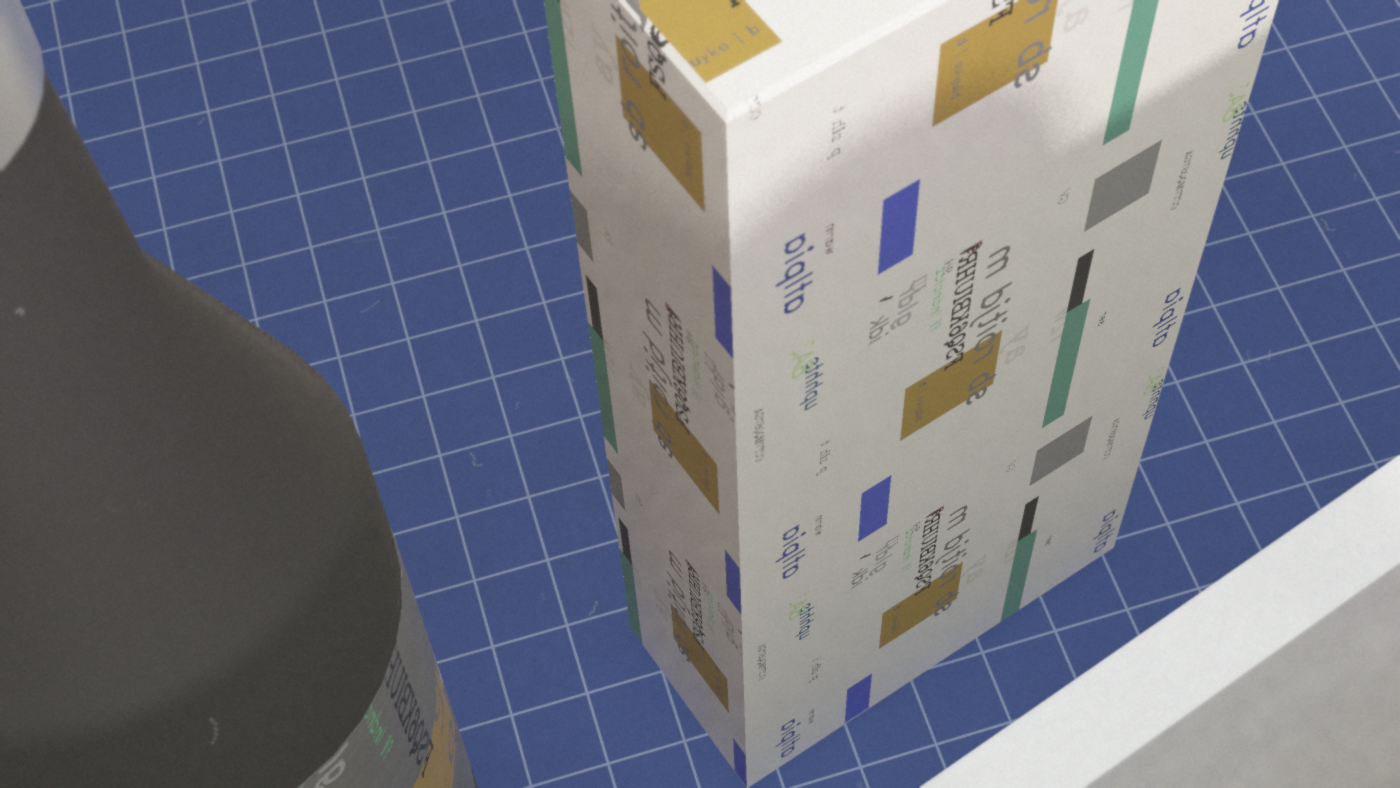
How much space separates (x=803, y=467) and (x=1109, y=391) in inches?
2.71

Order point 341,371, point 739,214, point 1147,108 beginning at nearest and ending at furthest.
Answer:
1. point 739,214
2. point 1147,108
3. point 341,371

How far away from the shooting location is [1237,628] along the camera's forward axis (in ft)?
0.64

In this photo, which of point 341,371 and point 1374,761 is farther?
point 341,371

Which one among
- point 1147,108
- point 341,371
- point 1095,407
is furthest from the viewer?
point 341,371

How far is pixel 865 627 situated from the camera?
0.34m

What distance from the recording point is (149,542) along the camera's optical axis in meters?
0.21

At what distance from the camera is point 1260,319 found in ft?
1.36

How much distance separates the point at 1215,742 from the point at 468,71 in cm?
28.5

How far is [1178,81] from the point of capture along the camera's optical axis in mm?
261

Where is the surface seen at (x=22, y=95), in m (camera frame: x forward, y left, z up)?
(0.170, 0.055, 0.024)

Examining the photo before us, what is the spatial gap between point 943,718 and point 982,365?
10.2 centimetres

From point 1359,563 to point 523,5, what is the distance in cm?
30.1

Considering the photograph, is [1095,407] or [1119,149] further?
[1095,407]

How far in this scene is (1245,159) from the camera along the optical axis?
1.423 ft

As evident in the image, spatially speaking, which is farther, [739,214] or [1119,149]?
[1119,149]

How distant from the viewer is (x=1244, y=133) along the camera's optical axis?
43.7cm

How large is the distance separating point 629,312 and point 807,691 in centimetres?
9.8

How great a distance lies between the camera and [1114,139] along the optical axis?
0.26 m

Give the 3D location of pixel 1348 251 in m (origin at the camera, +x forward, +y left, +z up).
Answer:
(0.421, -0.130, 0.029)

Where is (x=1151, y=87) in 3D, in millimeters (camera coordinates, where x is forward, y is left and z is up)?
(258, -55, 38)

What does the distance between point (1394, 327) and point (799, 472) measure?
0.18 metres

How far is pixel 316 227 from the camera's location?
1.417 ft
